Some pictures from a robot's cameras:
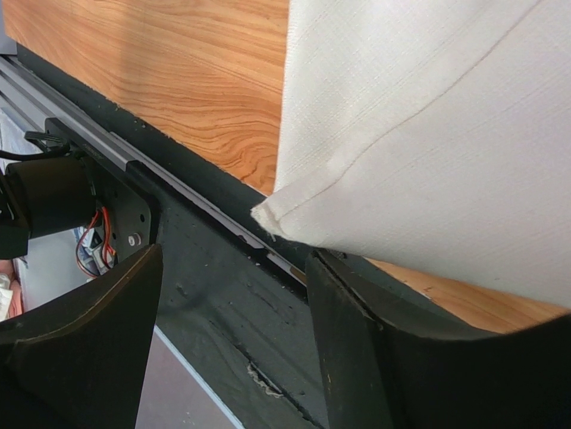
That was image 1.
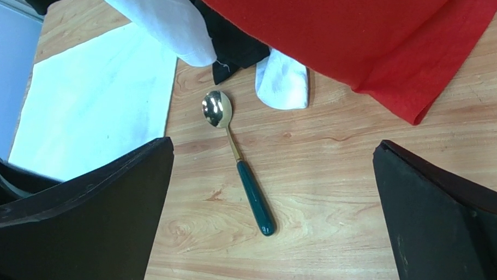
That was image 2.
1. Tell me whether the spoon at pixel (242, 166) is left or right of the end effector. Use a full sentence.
To line up with the spoon at pixel (242, 166), the gripper must shift left.
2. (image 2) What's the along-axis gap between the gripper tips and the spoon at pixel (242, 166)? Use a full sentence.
Counting only the direction the gripper points, the spoon at pixel (242, 166) is ahead of the jaw tips by 11.0 centimeters.
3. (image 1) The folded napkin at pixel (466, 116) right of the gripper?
Yes
